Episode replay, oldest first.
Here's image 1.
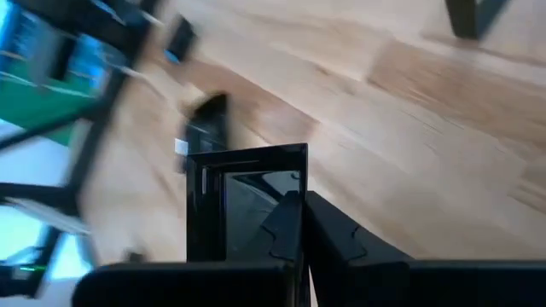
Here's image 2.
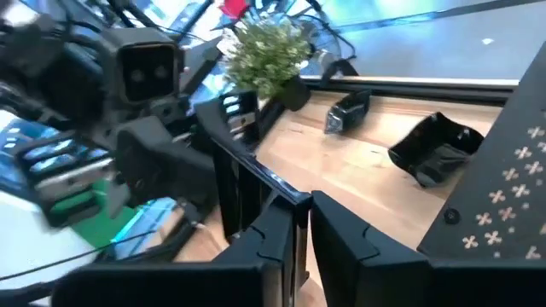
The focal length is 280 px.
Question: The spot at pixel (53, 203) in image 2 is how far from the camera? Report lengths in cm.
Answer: 17 centimetres

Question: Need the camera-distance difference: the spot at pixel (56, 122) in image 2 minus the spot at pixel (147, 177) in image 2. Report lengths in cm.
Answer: 4 centimetres

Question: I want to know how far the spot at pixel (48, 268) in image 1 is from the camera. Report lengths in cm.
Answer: 63 centimetres

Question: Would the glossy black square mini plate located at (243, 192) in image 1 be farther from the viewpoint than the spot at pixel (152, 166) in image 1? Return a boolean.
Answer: false

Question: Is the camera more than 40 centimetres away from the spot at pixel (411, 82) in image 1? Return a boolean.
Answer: false

